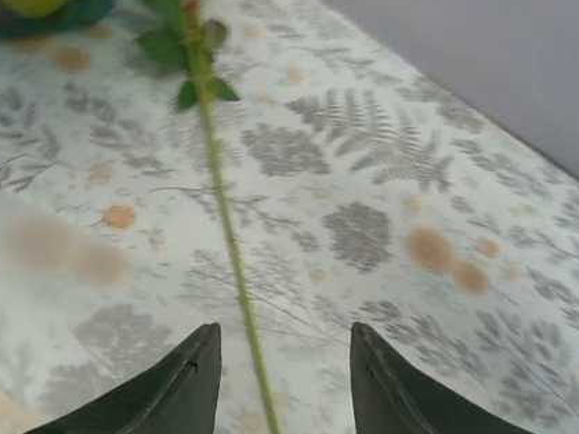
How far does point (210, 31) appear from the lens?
47.4cm

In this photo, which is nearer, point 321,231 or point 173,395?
point 173,395

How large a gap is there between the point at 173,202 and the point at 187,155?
44 mm

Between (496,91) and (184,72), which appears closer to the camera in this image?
(184,72)

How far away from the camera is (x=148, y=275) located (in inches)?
14.13

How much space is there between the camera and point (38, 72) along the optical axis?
1.367 feet

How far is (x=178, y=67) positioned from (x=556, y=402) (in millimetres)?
393

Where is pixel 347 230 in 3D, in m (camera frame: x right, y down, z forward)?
(0.045, 0.011, 0.424)

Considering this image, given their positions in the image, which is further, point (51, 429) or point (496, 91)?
point (496, 91)

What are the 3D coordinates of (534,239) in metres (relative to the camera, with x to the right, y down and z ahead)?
(0.215, 0.020, 0.476)

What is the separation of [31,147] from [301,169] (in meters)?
0.200

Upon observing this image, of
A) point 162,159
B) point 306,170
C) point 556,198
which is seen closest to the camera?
point 162,159

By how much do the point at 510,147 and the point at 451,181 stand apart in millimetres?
91

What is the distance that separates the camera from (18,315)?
32.2 cm

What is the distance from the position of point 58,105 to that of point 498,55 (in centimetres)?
39.1

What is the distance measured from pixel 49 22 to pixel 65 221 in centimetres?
17.3

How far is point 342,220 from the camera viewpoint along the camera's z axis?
427 millimetres

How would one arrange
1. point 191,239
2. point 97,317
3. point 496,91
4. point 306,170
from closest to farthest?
point 97,317 → point 191,239 → point 306,170 → point 496,91

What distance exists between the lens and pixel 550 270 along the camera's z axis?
18.27 inches

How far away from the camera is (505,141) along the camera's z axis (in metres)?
0.530

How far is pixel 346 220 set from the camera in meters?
0.428

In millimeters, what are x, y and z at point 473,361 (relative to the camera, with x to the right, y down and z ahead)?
(137, 108, 396)

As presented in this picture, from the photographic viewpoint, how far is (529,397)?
39.4 centimetres
